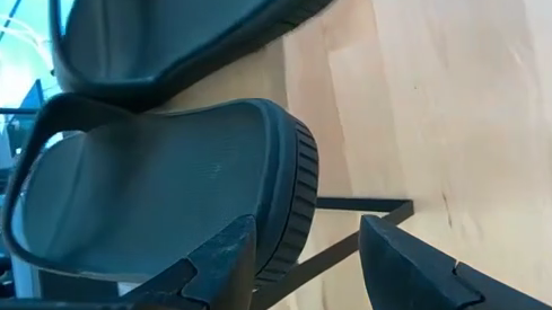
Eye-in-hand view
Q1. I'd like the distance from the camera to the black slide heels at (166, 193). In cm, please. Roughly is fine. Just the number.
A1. 16

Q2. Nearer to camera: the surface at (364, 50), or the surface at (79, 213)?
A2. surface at (79, 213)

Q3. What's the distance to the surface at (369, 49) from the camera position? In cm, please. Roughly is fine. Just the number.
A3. 29

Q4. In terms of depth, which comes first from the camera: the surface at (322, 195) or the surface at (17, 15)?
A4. surface at (322, 195)

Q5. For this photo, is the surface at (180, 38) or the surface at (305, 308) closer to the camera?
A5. surface at (180, 38)

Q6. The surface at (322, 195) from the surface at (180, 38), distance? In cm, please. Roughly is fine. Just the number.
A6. 21

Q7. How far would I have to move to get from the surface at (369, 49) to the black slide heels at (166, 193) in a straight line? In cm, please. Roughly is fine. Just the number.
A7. 21

